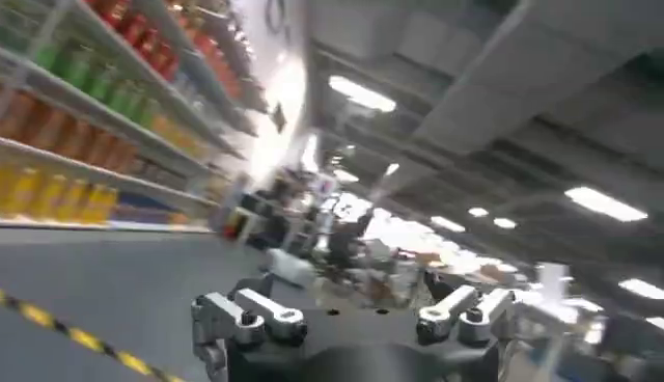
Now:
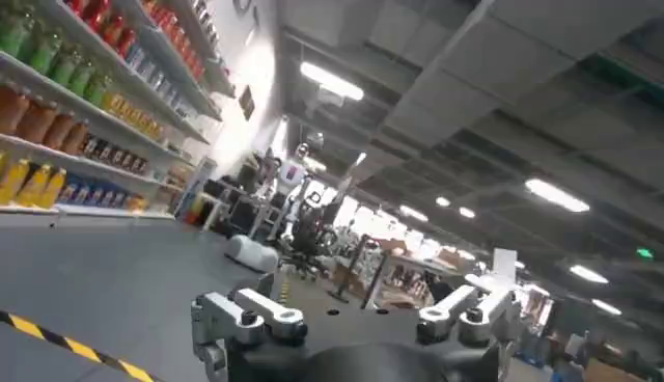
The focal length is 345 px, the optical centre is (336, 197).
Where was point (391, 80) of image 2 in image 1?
[422, 91]
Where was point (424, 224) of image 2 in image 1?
[459, 236]
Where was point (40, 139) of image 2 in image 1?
[95, 161]
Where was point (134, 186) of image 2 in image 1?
[176, 202]
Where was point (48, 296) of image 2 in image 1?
[102, 309]
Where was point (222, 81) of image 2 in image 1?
[256, 98]
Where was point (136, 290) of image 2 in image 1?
[180, 303]
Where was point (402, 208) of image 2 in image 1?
[434, 219]
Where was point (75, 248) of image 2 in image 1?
[123, 263]
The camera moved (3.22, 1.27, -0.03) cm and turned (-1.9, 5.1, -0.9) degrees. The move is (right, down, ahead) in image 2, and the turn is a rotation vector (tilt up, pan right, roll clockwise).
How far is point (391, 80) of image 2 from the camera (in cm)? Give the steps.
Match in image 1: (422, 91)
Lens distortion: small
With the camera's turn undone = (422, 91) rotated by (1.9, -5.1, 0.9) degrees = (392, 82)
Disparity in y = 82 − 80 = 2 px, too small to triangulate
Depth ≈ 516.4 cm
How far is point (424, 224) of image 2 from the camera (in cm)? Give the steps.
Match in image 1: (459, 236)
Lens distortion: small
With the camera's turn undone = (459, 236) rotated by (1.9, -5.1, 0.9) degrees = (425, 225)
Disparity in x = 425 − 424 = 1 px, too small to triangulate
Depth ≈ 838.7 cm
